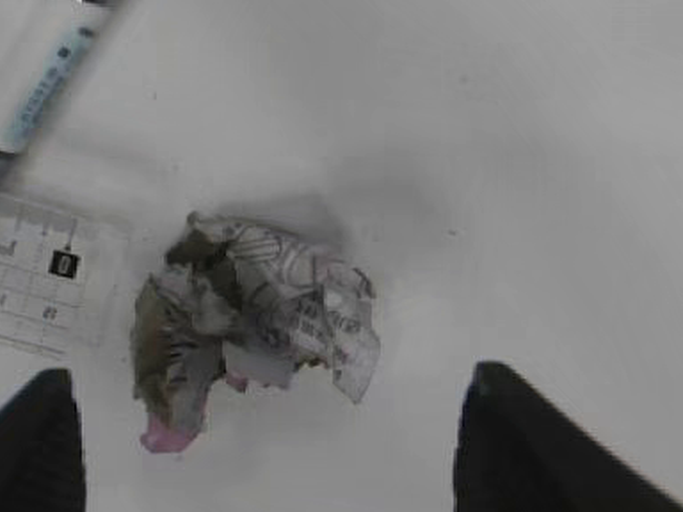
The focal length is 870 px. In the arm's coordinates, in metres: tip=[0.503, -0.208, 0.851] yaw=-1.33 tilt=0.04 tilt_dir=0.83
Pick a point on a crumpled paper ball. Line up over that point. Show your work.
Crumpled paper ball: at (253, 320)
Going straight down, the gripper lands at: (266, 226)
Error right in the picture ≈ -0.002 m
Error up in the picture ≈ -0.016 m
Picture right, in the arm's axes = (cos(yaw), sin(yaw)) = (cos(-1.33), sin(-1.33)) = (0.238, -0.971)
Picture up, in the arm's axes = (-sin(yaw), cos(yaw)) = (0.971, 0.238)
Move = error right × picture right + error up × picture up = -0.002 × (0.238, -0.971) + (-0.016) × (0.971, 0.238) = (-0.016, -0.002) m
Target = tip + move = (0.503, -0.208) + (-0.016, -0.002) = (0.487, -0.210) m
Length of the move = √((-0.016)² + (-0.002)²) = 0.016 m
Lined up already (within 0.02 m)? 0.016 < 0.02, so yes
